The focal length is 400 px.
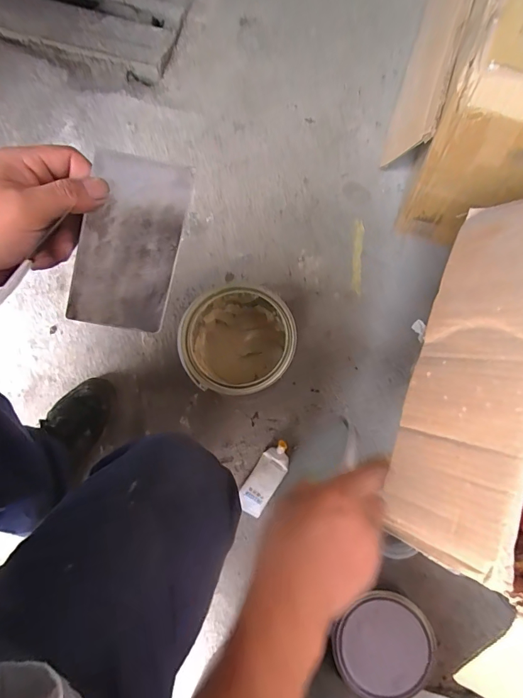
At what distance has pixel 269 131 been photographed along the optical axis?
791 mm

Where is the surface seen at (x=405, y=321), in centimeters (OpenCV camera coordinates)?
(25.2, -4.8, 69.0)

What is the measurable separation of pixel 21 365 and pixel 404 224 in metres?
0.724

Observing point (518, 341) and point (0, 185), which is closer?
point (0, 185)

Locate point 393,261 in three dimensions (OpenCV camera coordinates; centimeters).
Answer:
(24.0, -16.0, 72.1)

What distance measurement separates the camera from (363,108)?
801 mm

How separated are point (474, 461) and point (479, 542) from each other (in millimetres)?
65

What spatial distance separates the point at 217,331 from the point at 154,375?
5.27 inches

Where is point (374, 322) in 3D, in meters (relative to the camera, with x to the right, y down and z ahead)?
(0.201, -0.048, 0.705)

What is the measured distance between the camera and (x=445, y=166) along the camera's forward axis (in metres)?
0.550

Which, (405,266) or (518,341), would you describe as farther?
(405,266)

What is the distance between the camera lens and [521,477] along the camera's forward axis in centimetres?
32.1

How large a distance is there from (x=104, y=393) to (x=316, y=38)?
83.7 cm

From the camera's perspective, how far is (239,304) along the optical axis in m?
0.652

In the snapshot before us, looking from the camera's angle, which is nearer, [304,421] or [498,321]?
[498,321]

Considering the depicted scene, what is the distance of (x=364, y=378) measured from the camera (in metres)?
0.683

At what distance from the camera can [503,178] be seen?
1.747ft

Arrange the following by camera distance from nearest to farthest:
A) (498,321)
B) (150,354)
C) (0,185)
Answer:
(0,185) < (498,321) < (150,354)

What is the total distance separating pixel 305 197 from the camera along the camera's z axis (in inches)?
29.99

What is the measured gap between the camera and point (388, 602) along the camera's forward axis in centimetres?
54.2

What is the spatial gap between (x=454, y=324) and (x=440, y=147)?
26.4 cm

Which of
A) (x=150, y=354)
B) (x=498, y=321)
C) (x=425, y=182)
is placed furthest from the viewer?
(x=150, y=354)

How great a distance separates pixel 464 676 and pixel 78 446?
21.78 inches
